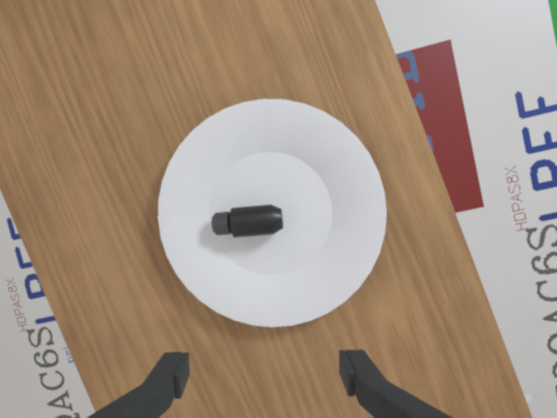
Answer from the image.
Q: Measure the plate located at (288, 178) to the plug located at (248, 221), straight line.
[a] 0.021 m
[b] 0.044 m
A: b
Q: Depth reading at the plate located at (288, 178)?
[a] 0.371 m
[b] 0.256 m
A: b
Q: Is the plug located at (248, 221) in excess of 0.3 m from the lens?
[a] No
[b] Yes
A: a
